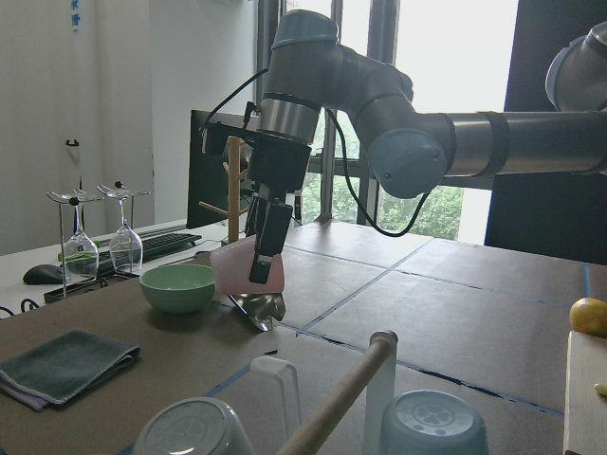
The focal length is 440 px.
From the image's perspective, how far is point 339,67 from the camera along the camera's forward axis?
1.616ft

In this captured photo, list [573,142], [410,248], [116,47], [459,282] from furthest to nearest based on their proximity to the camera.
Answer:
[116,47] > [410,248] > [459,282] > [573,142]

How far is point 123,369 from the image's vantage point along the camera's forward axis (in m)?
0.57

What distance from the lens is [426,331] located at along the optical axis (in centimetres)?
72.3

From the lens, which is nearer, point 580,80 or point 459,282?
point 580,80

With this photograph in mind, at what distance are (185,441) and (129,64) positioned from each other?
249.1 cm

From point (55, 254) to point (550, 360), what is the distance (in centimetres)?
133.9

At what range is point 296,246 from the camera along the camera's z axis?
120.6 centimetres

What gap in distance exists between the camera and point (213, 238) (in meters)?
1.60

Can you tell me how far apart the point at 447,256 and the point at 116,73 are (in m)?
2.06

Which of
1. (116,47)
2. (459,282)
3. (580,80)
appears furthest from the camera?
(116,47)

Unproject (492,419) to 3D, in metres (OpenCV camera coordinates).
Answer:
(0.217, 0.218, 0.505)

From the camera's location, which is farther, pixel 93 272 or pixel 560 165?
pixel 93 272

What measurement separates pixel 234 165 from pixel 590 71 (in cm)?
59.0

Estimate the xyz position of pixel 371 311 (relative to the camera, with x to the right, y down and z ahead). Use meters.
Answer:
(0.121, 0.147, 0.796)

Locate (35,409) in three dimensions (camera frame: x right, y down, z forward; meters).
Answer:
(-0.293, 0.195, 0.479)

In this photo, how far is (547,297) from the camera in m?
0.91

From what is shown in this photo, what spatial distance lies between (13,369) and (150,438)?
409 millimetres

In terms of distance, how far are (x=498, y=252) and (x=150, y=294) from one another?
0.96 m

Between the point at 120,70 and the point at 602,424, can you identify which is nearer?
the point at 602,424

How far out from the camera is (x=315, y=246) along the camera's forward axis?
3.988 feet

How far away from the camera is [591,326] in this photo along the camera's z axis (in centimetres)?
70.3

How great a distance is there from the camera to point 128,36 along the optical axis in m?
2.31
